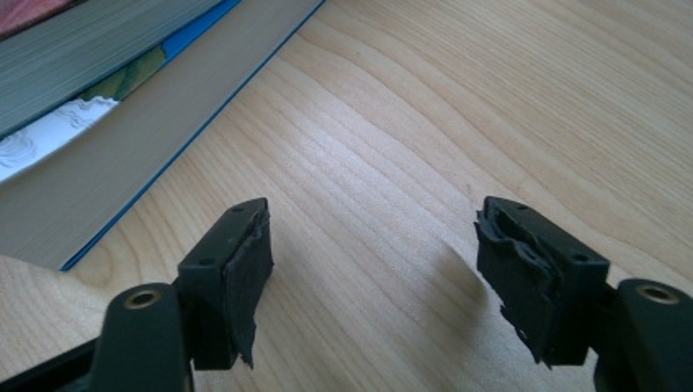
**How far into the scene is the surface at (571, 126), counting from the camera? [m] A rough figure will do.**
Approximately 0.14 m

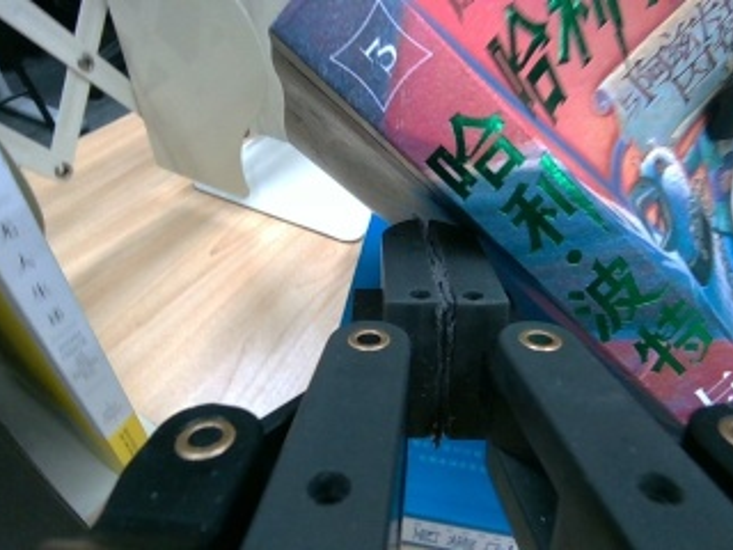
**How far into the scene is the surface at (589, 390), counting from the camera? [m] A rough figure will do.**
Approximately 0.06 m

